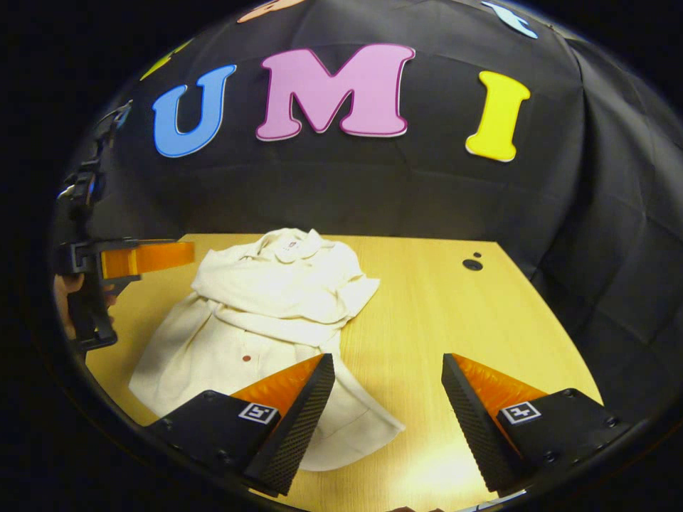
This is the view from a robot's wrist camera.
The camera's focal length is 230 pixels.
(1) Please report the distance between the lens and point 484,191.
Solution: It's roughly 52.5cm from the lens.
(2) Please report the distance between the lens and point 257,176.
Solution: It's roughly 55.4cm from the lens.
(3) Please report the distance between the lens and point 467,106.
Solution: It's roughly 37.1cm from the lens.
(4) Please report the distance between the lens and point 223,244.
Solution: It's roughly 65.8cm from the lens.
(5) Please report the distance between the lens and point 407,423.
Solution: It's roughly 19.7cm from the lens.
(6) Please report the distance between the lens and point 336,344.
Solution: It's roughly 32.0cm from the lens.
